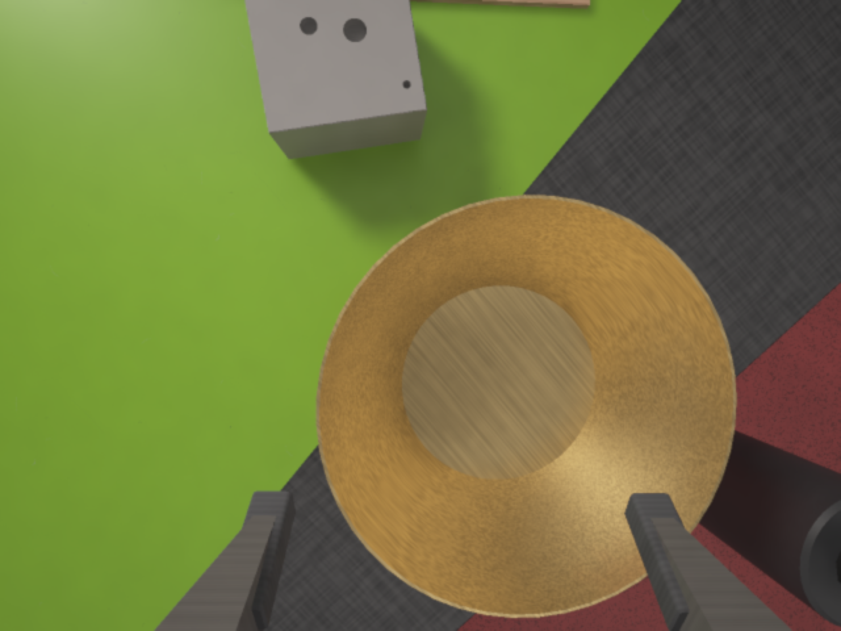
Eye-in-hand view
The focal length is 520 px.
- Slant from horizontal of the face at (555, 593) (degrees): 68°
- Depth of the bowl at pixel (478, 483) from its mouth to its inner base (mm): 70 millimetres
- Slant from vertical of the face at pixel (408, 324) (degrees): 34°
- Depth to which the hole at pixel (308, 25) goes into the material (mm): 5 millimetres
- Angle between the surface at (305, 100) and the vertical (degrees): 90°
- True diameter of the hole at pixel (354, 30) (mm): 12 millimetres
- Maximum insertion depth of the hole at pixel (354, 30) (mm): 6 millimetres
